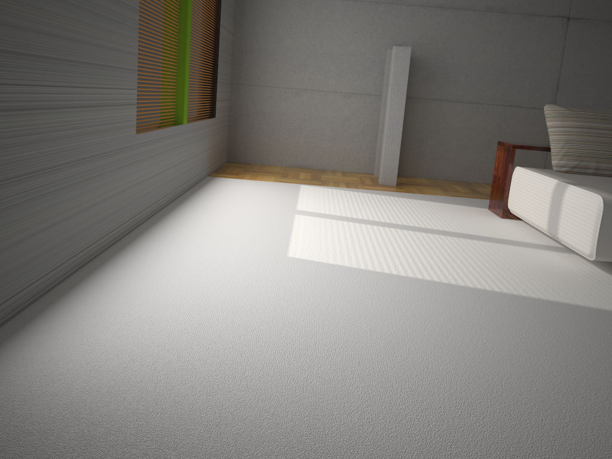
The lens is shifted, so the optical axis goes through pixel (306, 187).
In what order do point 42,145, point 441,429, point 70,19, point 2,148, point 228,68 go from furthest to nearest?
1. point 228,68
2. point 70,19
3. point 42,145
4. point 2,148
5. point 441,429

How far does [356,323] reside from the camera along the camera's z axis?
2439 millimetres

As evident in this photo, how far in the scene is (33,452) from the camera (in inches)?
56.6

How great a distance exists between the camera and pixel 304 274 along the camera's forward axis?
3039 millimetres

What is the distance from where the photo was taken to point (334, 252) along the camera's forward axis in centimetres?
352

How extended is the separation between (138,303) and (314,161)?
16.9ft

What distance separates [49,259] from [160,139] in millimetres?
1777

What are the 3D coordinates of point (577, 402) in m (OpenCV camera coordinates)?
(0.98, 0.78, 1.91)

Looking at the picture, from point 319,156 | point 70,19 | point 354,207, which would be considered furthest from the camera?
point 319,156

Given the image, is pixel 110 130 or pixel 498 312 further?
pixel 110 130

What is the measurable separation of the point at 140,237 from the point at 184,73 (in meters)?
1.81

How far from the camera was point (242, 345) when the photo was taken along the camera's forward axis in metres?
2.14

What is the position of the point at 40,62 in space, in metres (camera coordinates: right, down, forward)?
(-1.13, -0.53, 2.26)

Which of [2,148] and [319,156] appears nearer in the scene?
[2,148]

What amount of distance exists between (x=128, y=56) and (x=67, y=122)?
891 mm

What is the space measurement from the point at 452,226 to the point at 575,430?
9.51 ft

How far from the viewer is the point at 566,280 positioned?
10.9 feet

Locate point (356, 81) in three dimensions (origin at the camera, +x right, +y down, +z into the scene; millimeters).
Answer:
(693, -1449, 7246)

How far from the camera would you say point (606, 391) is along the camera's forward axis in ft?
6.58

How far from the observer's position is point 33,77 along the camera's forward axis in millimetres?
2212

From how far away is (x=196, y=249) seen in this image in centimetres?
334

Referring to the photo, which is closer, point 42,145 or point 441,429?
point 441,429

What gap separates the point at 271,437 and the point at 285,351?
54 cm
